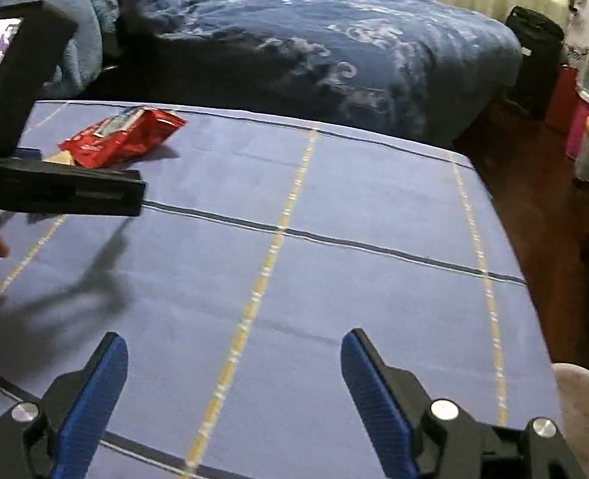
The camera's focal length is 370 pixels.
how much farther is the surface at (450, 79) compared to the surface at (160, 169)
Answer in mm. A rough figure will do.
375

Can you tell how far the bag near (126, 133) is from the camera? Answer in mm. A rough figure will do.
285

